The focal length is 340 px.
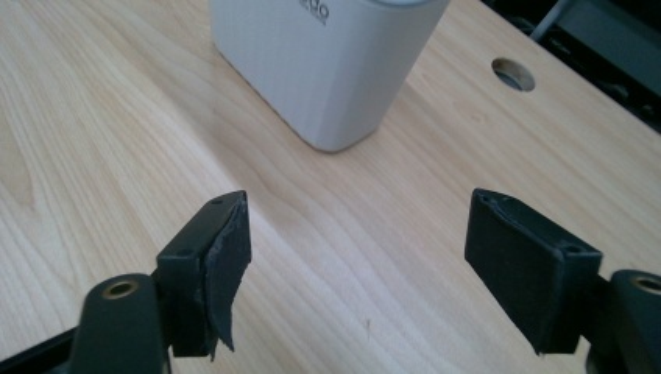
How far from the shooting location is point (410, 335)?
18.4cm

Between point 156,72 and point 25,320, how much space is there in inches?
6.48

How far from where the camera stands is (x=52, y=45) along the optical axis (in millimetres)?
226

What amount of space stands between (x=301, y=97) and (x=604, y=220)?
25.6 centimetres

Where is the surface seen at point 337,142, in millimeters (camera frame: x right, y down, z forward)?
(5, -29, 221)

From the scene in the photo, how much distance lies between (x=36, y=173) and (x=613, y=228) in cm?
39.2

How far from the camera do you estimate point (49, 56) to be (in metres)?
0.221

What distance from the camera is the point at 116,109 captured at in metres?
0.212

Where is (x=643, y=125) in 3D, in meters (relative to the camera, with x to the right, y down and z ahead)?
(0.330, -0.065, 0.355)

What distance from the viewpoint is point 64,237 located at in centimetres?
16.8

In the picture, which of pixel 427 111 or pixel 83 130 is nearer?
pixel 83 130

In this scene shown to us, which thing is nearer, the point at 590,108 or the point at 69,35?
the point at 69,35

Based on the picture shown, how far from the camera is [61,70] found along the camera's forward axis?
21.7cm

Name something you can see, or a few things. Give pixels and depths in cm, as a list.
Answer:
- grey compartmented holder (325, 66): 17.5 cm

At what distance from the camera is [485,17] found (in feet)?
1.301

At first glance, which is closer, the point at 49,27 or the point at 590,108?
the point at 49,27

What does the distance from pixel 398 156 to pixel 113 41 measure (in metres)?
0.221

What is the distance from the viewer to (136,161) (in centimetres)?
19.8
